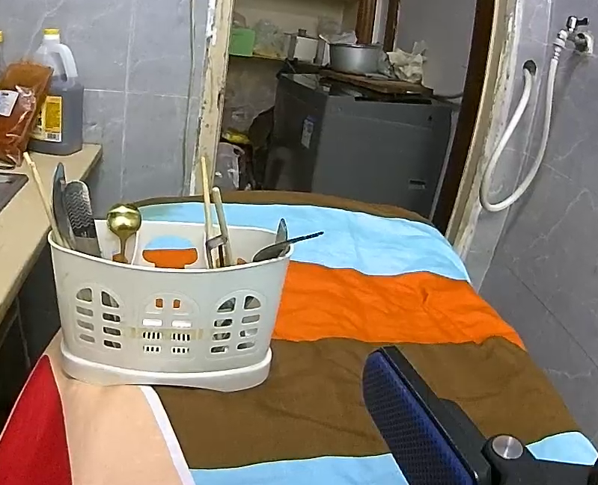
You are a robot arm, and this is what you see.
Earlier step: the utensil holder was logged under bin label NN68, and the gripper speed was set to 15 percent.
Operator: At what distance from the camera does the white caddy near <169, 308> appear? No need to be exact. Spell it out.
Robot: Three hundred twenty-five millimetres.
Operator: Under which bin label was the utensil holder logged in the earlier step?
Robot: The utensil holder was logged under bin label NN68.
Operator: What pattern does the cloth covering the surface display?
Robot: The cloth displays broad stripes in several different colours.
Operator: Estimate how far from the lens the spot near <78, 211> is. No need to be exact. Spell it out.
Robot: Three hundred twenty-eight millimetres.
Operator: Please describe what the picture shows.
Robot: The picture shows a plastic utensil holder containing kitchen implements on a cloth-covered surface, with a counter holding bottled and bagged goods to the left and a doorway leading to a cluttered room behind.
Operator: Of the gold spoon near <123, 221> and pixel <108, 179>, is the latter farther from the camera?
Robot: Yes.
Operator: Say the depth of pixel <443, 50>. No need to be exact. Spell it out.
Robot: One thousand five hundred sixty-four millimetres.
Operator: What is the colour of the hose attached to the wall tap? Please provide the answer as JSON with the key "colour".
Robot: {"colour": "white"}
